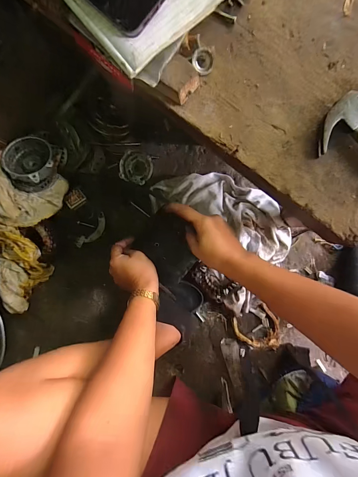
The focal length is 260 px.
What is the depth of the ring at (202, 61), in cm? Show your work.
Edges: (202, 46), (202, 76)
Real size ≈ 3.9 cm
Size in pixels = 76 - 46 = 30 px
Depth = focal length × real size / size in pixels = 260 × 3.9 / 30 = 33.8 cm
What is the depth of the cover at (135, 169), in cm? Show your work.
Edges: (135, 150), (136, 184)
Real size ≈ 9.0 cm
Size in pixels = √((136 - 135)² + (184 - 150)²) = 34 px
Depth = focal length × real size / size in pixels = 260 × 9.0 / 34 = 68.8 cm
